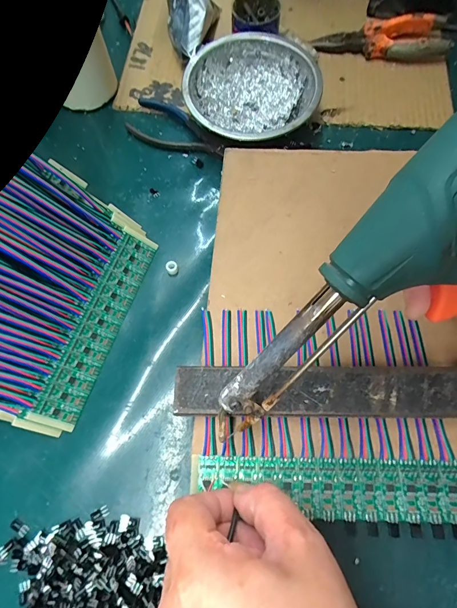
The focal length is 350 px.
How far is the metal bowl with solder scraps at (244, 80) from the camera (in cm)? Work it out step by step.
Opposite edges: (182, 87), (322, 87)
True size: about 13.5 cm
Apparent size = 322 - 182 = 140 px
Distance from the camera = focal length * true size / apparent size = 350 * 13.5 / 140 = 33.8 cm
